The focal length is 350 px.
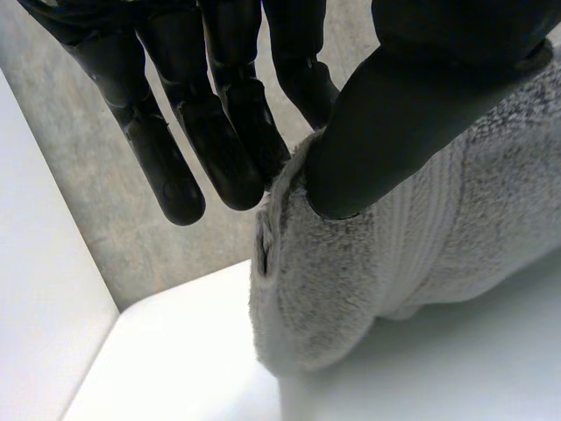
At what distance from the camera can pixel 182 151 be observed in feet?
2.057

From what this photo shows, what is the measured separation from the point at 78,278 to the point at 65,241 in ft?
0.209

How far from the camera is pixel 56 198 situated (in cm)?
57.4

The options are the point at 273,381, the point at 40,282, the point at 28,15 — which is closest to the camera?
the point at 273,381

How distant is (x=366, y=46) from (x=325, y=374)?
581mm

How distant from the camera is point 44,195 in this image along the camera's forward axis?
541mm

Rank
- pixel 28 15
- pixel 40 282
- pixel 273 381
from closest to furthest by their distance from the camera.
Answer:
pixel 273 381
pixel 40 282
pixel 28 15

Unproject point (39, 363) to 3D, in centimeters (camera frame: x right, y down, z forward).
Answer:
(-28.8, 17.9, 40.6)

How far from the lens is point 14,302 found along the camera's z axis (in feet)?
1.329

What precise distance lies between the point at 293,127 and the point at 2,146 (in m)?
0.457

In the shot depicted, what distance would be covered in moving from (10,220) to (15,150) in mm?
127

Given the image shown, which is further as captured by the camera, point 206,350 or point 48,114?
point 48,114

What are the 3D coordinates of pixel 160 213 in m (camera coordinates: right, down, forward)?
(-0.224, 0.000, 0.640)

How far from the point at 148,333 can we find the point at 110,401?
129 mm

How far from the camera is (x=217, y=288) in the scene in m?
0.616

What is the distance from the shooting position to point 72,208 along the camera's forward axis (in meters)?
0.606

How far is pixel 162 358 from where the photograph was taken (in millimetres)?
475

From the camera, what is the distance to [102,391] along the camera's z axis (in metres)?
0.436

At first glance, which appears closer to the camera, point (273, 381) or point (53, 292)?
point (273, 381)

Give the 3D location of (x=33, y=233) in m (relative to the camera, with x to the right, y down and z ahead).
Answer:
(-0.351, 0.029, 0.483)

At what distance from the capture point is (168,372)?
443 mm

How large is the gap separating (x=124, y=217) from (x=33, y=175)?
152mm

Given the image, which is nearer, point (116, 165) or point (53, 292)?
point (53, 292)
